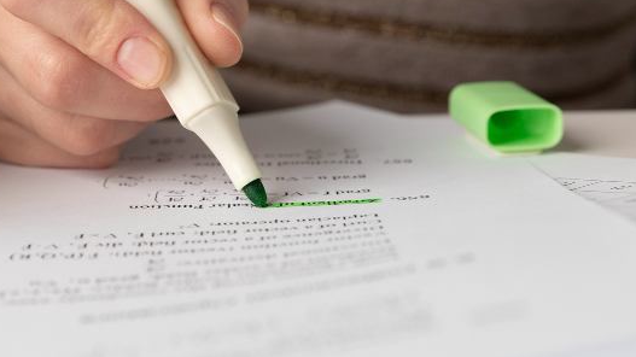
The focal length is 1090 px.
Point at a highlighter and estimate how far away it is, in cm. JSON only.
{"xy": [159, 7], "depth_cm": 32.6}
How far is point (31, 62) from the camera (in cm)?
34.0
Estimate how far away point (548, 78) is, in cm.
55.3
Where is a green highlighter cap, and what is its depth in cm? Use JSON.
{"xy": [506, 116], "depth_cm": 37.7}
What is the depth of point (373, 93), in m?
0.545
